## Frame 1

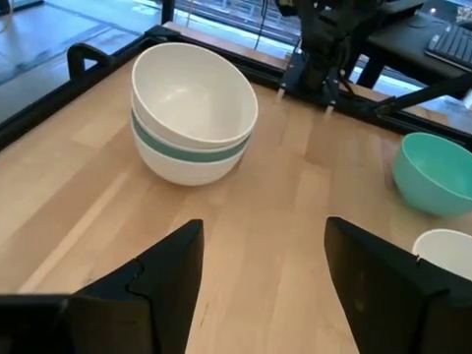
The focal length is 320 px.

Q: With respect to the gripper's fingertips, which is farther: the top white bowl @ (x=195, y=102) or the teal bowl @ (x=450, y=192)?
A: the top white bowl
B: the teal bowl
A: B
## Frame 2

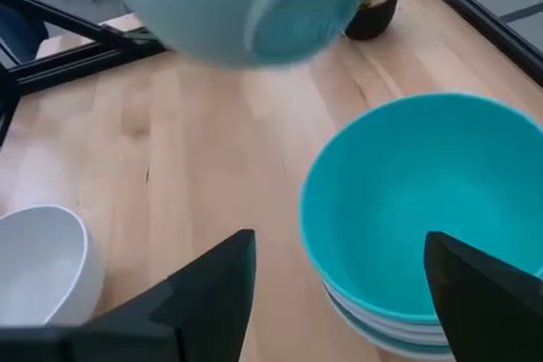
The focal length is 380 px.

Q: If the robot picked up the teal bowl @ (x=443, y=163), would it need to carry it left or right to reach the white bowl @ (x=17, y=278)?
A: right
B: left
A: B
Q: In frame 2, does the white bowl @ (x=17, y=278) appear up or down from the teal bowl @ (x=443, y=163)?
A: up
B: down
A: B
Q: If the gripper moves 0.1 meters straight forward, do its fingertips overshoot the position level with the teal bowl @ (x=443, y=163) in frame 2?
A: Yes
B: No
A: B
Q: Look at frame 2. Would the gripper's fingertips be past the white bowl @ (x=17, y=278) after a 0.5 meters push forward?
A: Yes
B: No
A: A
